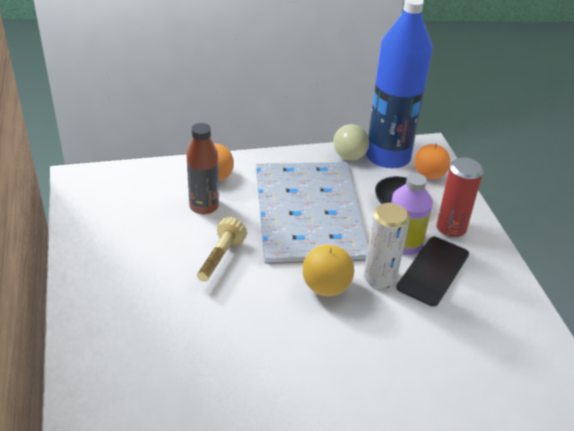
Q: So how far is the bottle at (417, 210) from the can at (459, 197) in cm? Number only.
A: 8.5
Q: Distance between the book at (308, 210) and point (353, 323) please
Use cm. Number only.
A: 24.5
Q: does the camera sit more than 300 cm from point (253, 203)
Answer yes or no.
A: no
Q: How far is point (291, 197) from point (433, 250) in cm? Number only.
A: 26.0
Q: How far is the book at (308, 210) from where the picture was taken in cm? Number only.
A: 123.6
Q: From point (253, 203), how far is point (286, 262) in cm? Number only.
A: 15.5
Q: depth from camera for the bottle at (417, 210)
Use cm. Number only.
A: 112.2
